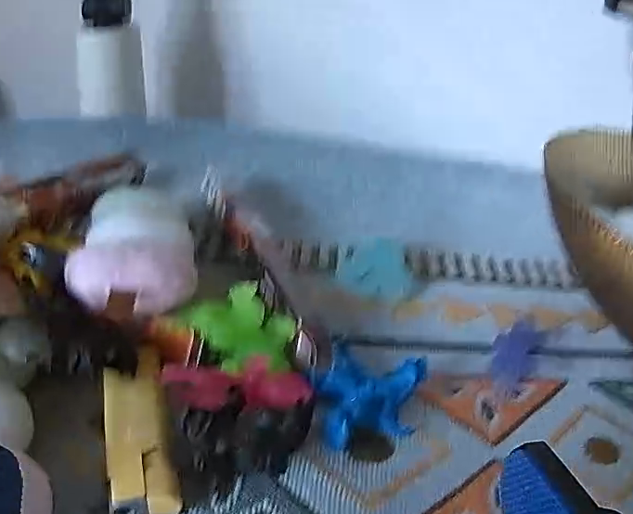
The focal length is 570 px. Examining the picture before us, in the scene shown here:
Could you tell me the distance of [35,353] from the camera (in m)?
0.21

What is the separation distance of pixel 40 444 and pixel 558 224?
0.25m

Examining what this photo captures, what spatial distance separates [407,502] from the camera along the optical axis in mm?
195

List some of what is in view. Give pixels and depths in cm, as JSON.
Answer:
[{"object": "pink-and-white marshmallow plush", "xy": [131, 247], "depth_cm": 23.6}, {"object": "wooden clip", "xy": [140, 443], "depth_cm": 19.3}]

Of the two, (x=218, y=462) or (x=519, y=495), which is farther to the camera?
(x=218, y=462)

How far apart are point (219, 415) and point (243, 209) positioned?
14.5 centimetres

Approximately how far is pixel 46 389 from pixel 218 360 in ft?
0.25

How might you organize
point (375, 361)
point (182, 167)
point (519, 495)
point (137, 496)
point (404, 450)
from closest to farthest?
point (519, 495) → point (137, 496) → point (404, 450) → point (375, 361) → point (182, 167)

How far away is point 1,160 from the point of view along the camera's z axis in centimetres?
37.0

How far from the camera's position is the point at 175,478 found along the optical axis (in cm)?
18.7

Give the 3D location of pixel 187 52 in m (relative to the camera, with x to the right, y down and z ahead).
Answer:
(-0.096, -0.158, 0.415)

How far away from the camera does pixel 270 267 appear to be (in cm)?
26.7

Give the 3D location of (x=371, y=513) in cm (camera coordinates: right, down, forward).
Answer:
(2.1, 9.0, 19.0)

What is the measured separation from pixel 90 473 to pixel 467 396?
0.16 m

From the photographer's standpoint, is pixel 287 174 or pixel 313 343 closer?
pixel 313 343

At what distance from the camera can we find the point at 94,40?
345 millimetres

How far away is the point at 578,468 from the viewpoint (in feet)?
0.69

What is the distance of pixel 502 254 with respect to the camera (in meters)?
0.35
